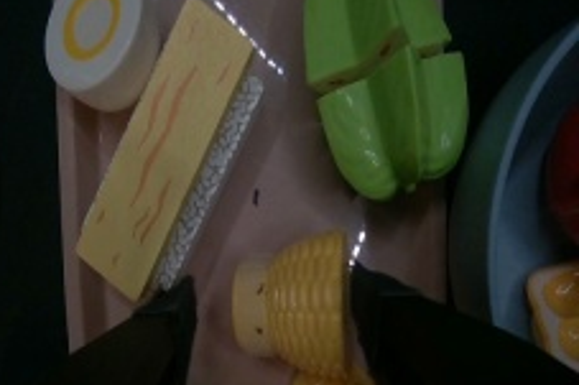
> Of the pink tray and the cheese slice, which one is farther from the camera?
the pink tray
> Calculate the distance from the cheese slice @ (161, 146) to the pink tray @ (113, 312). Report lengths in cm.
6.6 centimetres
> Confirm or deny: the cheese slice is wider than 4 centimetres.
no
